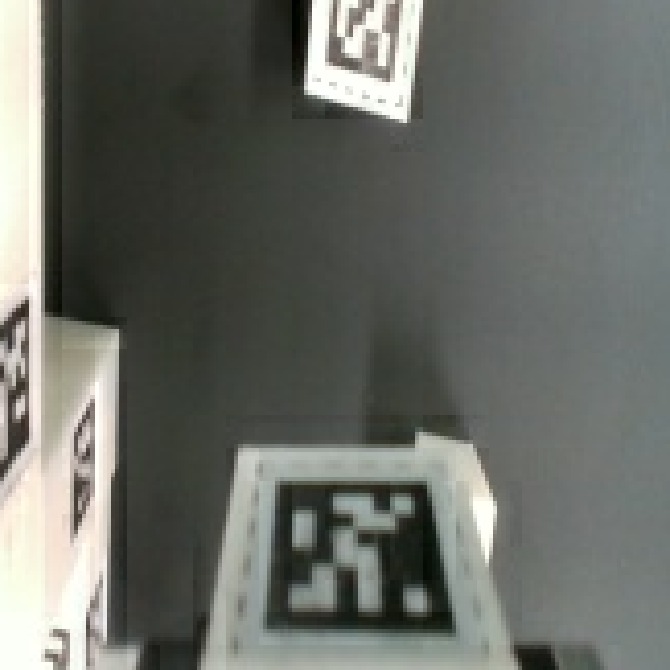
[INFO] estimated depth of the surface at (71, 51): 21.2 centimeters
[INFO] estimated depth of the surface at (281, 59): 21.6 centimeters
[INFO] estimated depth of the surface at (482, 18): 21.8 centimeters
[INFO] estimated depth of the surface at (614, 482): 24.8 centimeters
